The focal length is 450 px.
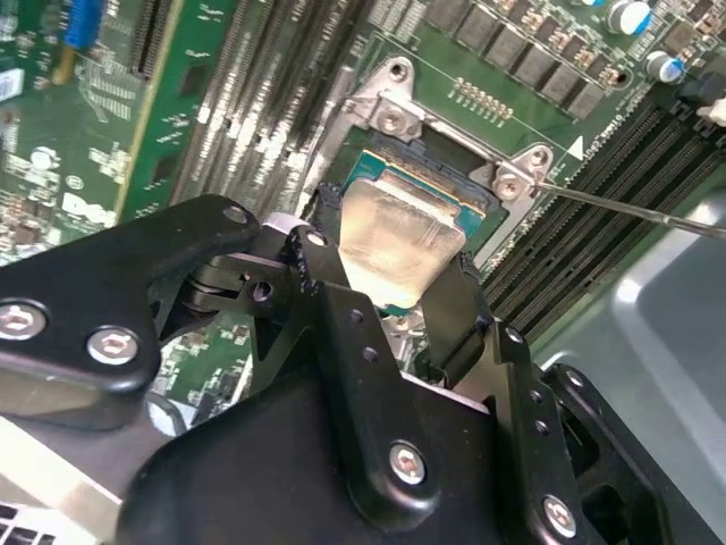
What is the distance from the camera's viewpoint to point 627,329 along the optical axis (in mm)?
171

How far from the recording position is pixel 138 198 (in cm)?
13.4

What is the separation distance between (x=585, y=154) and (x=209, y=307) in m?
0.13

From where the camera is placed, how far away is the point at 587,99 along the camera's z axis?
0.14m

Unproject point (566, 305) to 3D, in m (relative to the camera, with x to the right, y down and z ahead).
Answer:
(0.086, 0.015, 0.187)

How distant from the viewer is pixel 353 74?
13.7 centimetres

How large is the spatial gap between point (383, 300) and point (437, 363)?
0.04 metres

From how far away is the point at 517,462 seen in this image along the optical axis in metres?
0.07

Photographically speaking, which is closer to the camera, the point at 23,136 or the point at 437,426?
the point at 437,426

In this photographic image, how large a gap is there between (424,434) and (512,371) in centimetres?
3.9

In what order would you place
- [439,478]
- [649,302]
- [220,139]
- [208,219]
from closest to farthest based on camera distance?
1. [439,478]
2. [208,219]
3. [220,139]
4. [649,302]

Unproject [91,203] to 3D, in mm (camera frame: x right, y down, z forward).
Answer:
(-99, -25, 165)

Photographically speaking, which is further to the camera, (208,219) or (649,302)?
(649,302)

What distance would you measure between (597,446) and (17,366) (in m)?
0.11

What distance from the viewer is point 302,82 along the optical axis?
138 mm

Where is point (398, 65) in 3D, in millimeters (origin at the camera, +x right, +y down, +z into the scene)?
(12, -62, 136)

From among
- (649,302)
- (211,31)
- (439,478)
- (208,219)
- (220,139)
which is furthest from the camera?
(649,302)

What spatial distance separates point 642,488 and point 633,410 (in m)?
0.08

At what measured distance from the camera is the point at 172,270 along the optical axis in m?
0.08

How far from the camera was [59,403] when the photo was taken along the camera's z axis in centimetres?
5.5

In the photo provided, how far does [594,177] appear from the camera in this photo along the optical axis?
153 mm

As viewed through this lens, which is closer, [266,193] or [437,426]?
[437,426]

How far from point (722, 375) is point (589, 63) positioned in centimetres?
10.3
